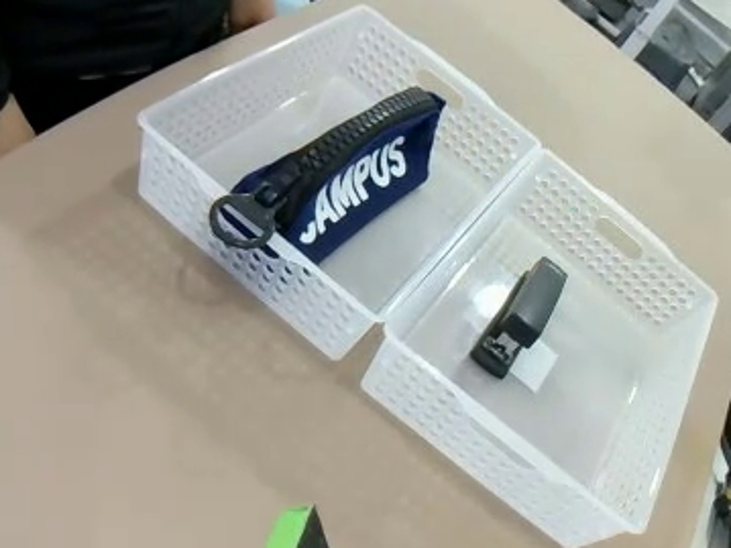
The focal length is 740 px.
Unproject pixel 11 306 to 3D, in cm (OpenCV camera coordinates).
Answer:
(-22.8, 1.9, 43.9)

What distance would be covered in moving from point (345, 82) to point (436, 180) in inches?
5.34

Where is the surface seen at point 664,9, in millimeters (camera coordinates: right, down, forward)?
(928, -853, 2114)

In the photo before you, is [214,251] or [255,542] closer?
[255,542]

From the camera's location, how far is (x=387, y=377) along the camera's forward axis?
0.478 metres

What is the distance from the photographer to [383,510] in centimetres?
45.8

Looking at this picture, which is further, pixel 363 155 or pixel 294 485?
pixel 363 155

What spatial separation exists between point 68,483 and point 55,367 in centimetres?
7.5

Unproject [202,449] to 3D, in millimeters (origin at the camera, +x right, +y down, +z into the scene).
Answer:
(-101, 105, 436)

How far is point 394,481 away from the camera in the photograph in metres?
0.473

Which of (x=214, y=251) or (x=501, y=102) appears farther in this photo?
(x=501, y=102)

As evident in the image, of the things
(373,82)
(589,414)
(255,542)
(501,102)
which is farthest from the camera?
(501,102)

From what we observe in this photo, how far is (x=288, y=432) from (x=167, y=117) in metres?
0.230

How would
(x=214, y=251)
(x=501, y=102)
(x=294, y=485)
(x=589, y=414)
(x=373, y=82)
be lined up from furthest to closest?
(x=501, y=102), (x=373, y=82), (x=589, y=414), (x=214, y=251), (x=294, y=485)

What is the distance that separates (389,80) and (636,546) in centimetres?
46.6

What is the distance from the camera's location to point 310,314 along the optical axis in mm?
492

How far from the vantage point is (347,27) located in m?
0.652

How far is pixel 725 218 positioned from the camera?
2.830ft

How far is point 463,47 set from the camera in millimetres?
836

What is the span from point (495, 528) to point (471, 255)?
23.5 centimetres

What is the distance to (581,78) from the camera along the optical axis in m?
0.917

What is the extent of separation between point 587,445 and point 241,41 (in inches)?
18.91

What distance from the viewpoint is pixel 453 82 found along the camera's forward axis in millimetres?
654
